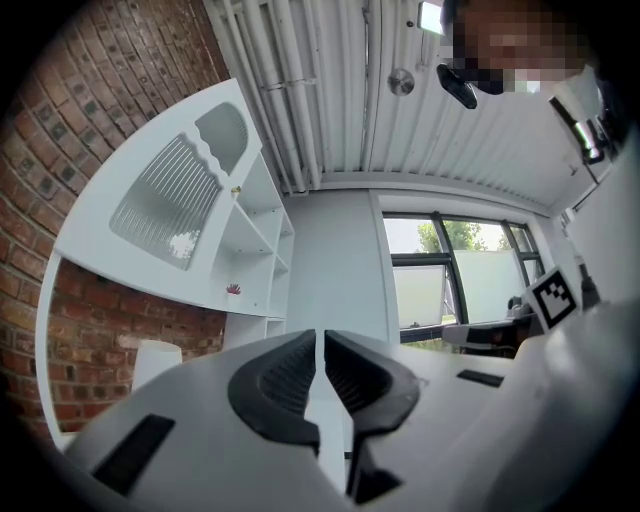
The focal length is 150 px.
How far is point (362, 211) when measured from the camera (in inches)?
65.00

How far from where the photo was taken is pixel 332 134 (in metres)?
1.382

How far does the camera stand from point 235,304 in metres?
0.479

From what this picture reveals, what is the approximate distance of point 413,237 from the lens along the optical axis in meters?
1.861

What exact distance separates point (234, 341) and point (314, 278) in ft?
2.756

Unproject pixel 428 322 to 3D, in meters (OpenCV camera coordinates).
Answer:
(1.360, 0.855, 1.548)

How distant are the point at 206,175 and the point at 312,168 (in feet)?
3.977

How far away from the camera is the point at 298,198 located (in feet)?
5.981

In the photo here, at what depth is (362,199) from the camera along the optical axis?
1731 millimetres

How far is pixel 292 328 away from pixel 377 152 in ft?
6.825

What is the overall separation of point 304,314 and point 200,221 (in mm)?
1099

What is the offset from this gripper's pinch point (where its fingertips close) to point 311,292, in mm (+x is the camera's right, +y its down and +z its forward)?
(-76, 283, 1184)

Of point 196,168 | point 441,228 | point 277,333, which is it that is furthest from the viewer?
point 441,228

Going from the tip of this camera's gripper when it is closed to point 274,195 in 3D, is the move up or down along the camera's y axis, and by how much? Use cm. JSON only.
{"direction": "up", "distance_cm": 39.8}

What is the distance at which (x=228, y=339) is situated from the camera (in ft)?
2.068

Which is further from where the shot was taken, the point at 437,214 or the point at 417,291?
the point at 437,214

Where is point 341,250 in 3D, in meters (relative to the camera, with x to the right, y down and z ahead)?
(0.215, -0.035, 1.452)

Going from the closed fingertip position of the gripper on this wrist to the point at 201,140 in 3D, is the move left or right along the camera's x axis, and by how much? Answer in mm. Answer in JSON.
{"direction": "left", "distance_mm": 292}

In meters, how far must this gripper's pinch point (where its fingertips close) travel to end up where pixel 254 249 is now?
0.742

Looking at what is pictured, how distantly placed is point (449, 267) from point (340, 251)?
148.8 cm

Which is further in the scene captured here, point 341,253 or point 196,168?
point 341,253

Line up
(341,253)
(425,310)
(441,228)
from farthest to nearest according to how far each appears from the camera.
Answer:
(441,228) > (425,310) > (341,253)

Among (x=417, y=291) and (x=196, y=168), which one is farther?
(x=417, y=291)

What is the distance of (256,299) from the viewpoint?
27.18 inches

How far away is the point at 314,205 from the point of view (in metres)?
1.741

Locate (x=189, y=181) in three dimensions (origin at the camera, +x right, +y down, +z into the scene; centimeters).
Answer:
(-29.2, -16.4, 25.9)

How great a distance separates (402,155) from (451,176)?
90.9 cm
